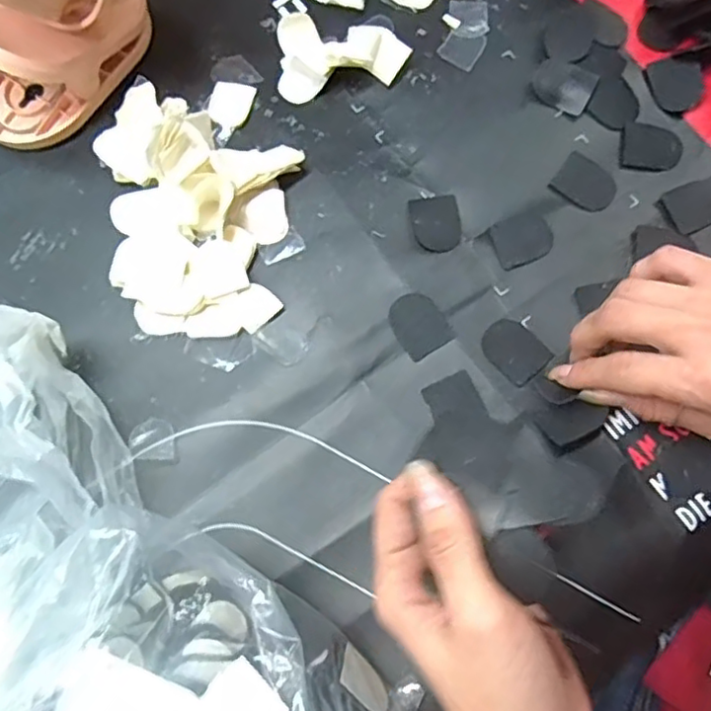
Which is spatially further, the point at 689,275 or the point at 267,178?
the point at 267,178

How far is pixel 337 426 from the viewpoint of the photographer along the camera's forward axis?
339mm

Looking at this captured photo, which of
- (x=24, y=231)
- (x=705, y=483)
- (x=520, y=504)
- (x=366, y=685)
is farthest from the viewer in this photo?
(x=24, y=231)

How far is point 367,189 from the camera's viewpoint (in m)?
0.370

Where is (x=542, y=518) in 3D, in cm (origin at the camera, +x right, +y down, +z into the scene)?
(7.0, 6.1, 24.0)

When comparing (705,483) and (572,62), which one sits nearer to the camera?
(705,483)

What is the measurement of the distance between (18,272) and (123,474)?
5.29 inches

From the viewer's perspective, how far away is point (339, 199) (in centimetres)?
36.7

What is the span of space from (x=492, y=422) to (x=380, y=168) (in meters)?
0.160

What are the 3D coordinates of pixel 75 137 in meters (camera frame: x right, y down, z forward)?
(-0.166, -0.129, 0.378)

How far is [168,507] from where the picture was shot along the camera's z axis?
1.058ft

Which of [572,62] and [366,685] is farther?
[572,62]

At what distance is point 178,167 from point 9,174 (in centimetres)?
11.5

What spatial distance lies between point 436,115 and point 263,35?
0.120m

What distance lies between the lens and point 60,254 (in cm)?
36.2

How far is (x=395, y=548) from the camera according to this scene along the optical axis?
0.256m

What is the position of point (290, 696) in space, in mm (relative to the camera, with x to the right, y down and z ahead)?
(-26, 136, 255)

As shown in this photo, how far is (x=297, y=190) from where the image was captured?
367 millimetres

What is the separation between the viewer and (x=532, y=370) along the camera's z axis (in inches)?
13.56

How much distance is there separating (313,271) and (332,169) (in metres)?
0.064

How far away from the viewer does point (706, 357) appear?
0.901 feet

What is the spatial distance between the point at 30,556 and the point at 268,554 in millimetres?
109

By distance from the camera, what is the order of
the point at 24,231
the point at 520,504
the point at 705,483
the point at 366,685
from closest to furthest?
the point at 520,504
the point at 366,685
the point at 705,483
the point at 24,231
